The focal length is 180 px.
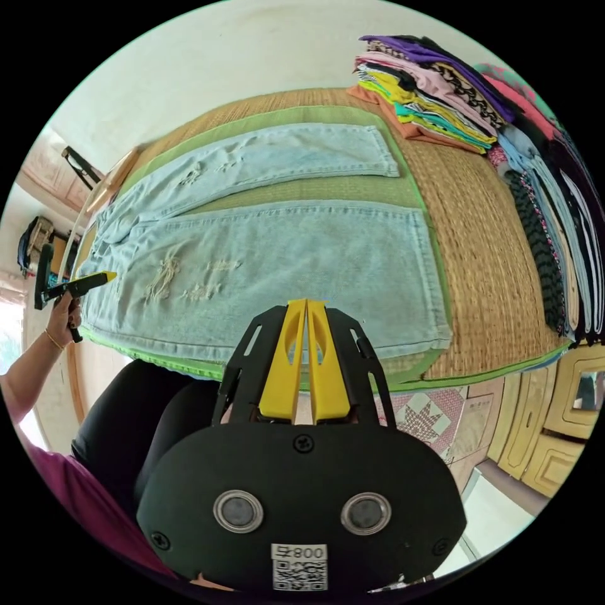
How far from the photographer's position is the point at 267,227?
29.5 centimetres

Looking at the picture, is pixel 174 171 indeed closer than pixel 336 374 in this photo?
No

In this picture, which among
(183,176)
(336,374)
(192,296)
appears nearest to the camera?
(336,374)

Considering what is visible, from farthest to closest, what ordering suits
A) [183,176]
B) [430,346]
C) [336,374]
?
[183,176] > [430,346] > [336,374]

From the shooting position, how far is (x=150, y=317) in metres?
0.29

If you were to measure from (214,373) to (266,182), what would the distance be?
382 millimetres

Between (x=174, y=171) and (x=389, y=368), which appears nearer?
(x=389, y=368)

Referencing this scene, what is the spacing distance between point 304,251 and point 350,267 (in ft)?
0.25

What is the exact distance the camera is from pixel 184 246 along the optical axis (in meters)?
0.32

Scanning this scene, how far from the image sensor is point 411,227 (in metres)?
0.26

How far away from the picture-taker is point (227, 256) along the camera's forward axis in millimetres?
295

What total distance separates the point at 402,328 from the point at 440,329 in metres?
0.07

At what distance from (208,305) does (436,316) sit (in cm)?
37.1

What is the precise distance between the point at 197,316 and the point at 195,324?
16 mm

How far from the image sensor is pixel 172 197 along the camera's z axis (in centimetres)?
36.8

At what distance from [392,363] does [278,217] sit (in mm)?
303

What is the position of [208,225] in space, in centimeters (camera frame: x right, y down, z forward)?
(-20.5, -17.0, 31.9)

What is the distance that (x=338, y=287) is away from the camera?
0.26 metres

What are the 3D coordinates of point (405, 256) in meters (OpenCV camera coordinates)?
(0.161, -0.080, 0.252)

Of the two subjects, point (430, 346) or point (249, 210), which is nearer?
point (430, 346)

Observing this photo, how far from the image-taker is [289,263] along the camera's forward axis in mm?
275

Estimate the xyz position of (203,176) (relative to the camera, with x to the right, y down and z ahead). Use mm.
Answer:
(-287, -363, 367)

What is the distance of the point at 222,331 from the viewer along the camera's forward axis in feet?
0.87
